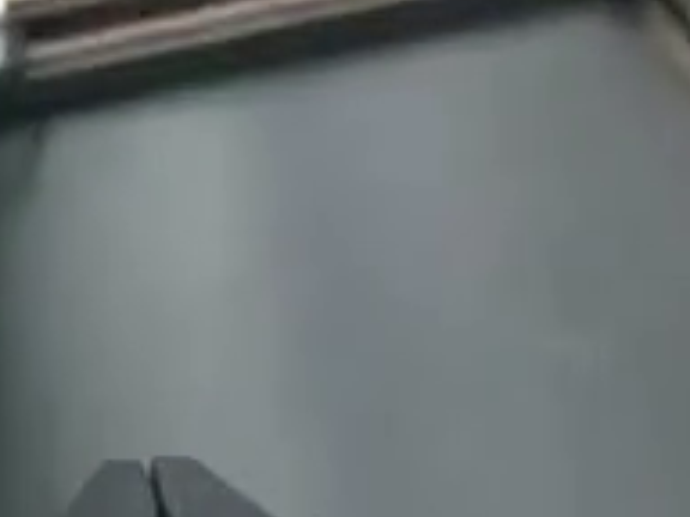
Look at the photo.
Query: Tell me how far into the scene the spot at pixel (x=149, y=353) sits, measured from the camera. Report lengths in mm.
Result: 417 mm
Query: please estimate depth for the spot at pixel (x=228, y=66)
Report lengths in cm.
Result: 54 cm
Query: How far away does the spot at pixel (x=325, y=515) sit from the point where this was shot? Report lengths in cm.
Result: 37 cm
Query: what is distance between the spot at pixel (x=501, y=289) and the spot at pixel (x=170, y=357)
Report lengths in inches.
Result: 5 in
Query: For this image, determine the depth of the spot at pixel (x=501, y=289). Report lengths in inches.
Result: 17 in
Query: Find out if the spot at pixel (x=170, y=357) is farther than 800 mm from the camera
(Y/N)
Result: N
